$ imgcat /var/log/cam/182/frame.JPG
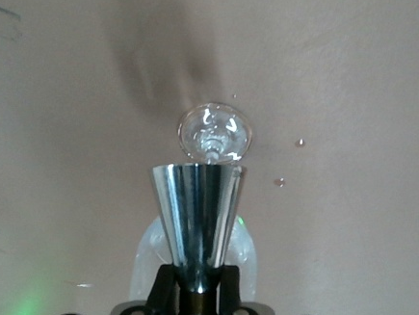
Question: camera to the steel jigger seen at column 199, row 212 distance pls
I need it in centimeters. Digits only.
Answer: 13.5

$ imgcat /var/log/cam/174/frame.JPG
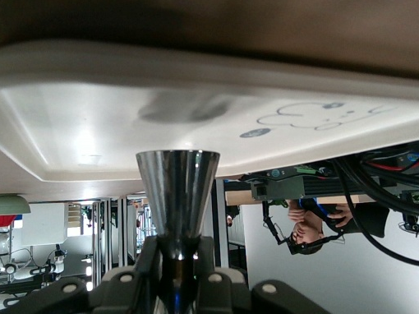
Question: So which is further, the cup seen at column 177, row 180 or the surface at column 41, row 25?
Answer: cup seen at column 177, row 180

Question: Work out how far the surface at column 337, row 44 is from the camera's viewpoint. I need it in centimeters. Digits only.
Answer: 9.6

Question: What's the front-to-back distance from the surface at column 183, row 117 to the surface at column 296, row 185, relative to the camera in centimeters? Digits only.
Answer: 33.1

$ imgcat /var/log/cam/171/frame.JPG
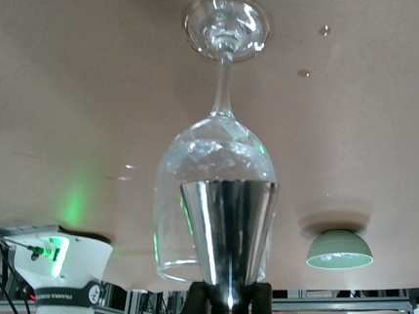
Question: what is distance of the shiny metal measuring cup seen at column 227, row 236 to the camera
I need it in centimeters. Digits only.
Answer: 14.1

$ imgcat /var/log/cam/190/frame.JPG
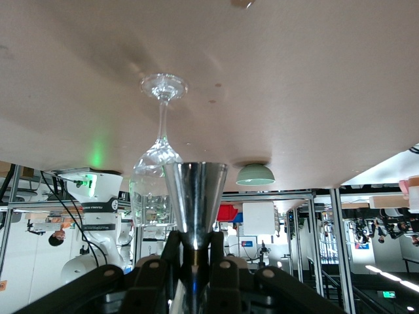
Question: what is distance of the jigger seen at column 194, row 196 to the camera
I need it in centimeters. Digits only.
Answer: 13.6

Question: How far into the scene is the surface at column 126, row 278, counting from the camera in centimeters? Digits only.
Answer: 11.6

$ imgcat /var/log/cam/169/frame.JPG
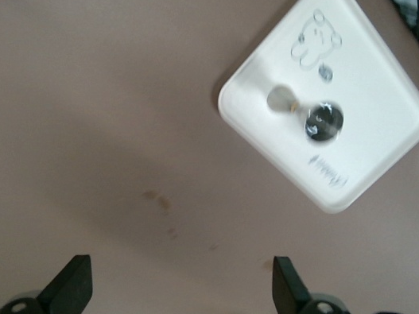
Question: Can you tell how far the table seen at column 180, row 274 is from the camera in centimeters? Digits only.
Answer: 53.2

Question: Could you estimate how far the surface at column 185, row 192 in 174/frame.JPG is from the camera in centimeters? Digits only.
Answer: 13.8

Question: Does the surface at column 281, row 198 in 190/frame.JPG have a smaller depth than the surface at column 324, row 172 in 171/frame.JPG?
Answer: Nope

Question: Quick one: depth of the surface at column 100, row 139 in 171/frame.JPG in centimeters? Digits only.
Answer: 48.1

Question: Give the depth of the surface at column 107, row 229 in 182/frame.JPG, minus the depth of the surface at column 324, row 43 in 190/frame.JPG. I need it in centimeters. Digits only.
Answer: 16.8

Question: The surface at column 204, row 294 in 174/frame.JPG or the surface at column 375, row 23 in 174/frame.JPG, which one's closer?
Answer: surface at column 375, row 23 in 174/frame.JPG

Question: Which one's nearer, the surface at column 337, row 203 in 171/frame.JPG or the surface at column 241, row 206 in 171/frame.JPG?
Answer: surface at column 241, row 206 in 171/frame.JPG

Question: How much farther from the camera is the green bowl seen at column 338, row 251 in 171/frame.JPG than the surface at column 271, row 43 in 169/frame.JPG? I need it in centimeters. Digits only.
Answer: 28.1

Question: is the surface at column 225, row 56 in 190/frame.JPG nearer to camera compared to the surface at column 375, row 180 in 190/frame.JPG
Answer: Yep

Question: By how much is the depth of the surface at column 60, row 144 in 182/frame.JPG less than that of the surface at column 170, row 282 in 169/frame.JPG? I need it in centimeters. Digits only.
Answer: 16.2

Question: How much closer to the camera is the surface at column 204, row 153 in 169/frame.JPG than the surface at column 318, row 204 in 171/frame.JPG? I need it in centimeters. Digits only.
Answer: 17.3

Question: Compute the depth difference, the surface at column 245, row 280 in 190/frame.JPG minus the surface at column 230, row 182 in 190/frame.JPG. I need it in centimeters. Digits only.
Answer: -109.6

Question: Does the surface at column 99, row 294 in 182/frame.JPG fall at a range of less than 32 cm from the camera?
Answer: Nope

